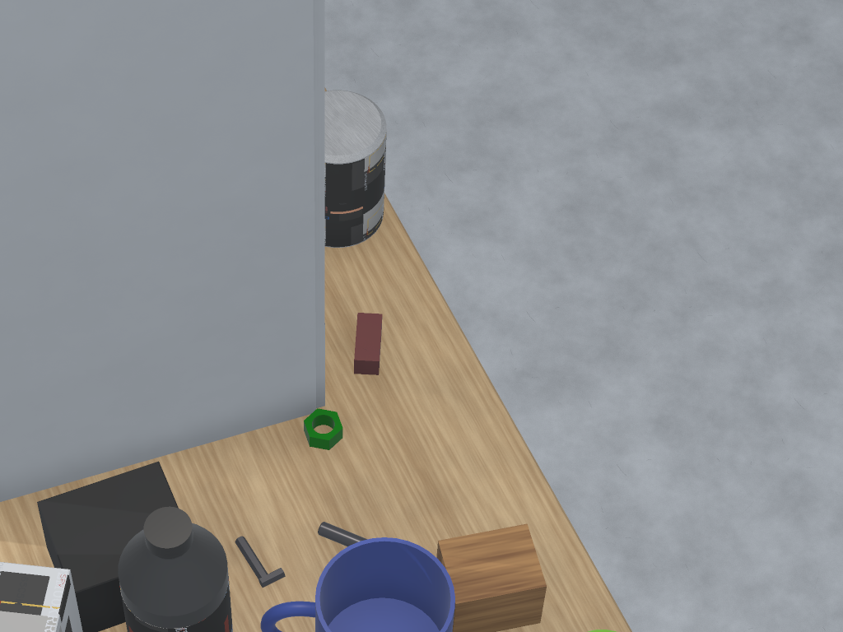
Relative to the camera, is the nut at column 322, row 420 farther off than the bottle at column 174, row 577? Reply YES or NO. YES
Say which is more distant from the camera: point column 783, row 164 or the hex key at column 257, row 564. Looks like point column 783, row 164.
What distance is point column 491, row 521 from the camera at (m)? It's roughly 1.49 m from the lens.
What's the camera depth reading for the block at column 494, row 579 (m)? That's 1.40 m.
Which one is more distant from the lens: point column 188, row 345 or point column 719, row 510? Point column 719, row 510 is more distant.
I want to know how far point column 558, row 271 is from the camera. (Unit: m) 2.39 m from the camera.
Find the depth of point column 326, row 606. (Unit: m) Estimated at 1.40 m.
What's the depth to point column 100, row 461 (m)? 1.49 m or so.
